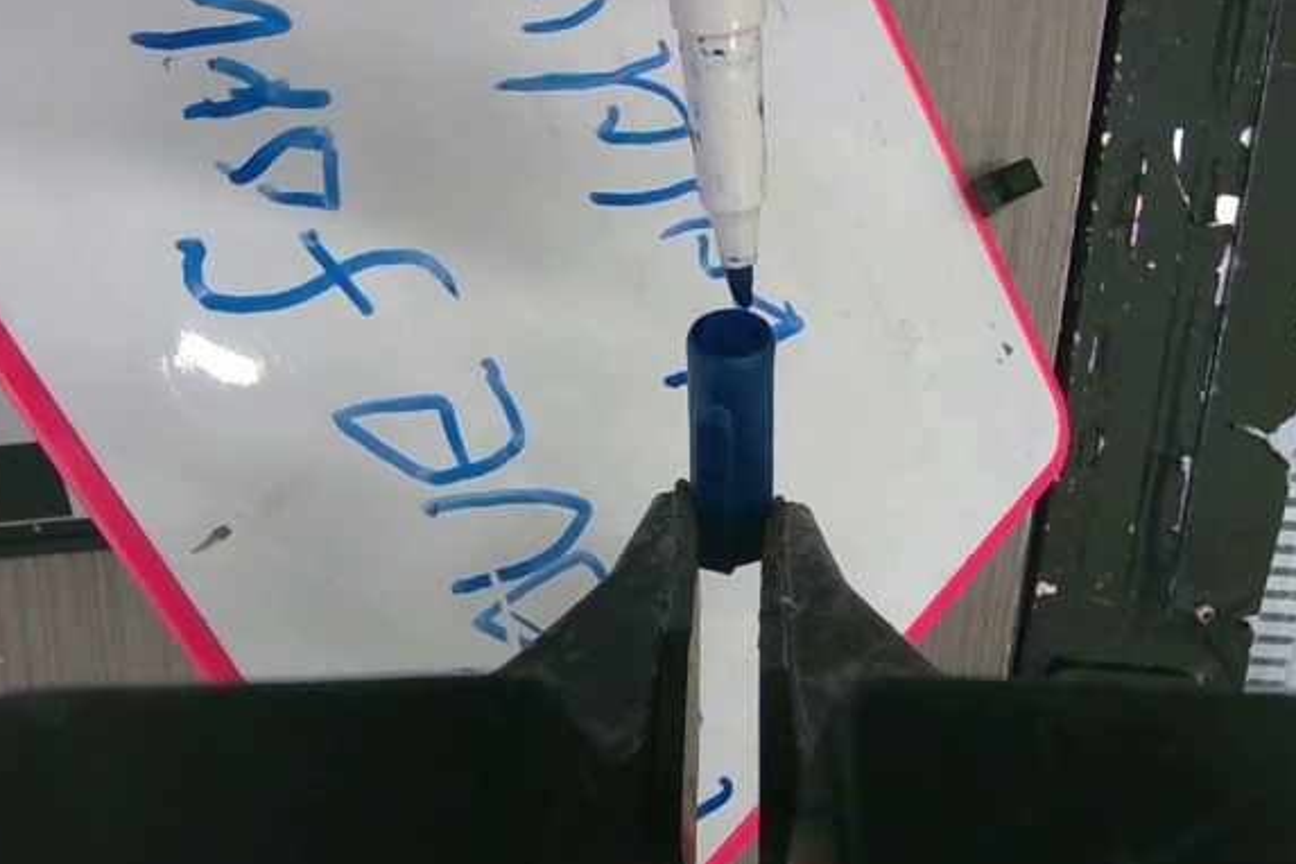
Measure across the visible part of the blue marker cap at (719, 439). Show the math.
True size ≈ 1.1 cm
Edges: (690, 439), (772, 439)
Apparent size = 772 - 690 = 82 px
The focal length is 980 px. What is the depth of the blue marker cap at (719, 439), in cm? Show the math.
Depth = focal length · true size / apparent size = 980 · 1.1 / 82 = 13.1 cm
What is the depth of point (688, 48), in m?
0.100
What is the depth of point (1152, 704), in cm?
3.4
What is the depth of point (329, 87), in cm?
22.5
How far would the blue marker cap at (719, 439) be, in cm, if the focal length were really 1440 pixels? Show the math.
Depth = focal length · true size / apparent size = 1440 · 1.1 / 82 = 19.3 cm
